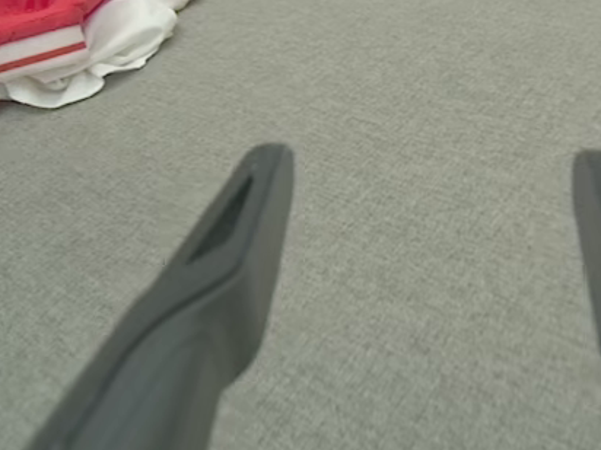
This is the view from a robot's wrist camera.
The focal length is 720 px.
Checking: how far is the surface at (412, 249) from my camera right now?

0.223m

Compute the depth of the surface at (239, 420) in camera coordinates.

0.200m

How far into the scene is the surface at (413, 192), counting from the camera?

0.244m

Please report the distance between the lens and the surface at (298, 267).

0.233m

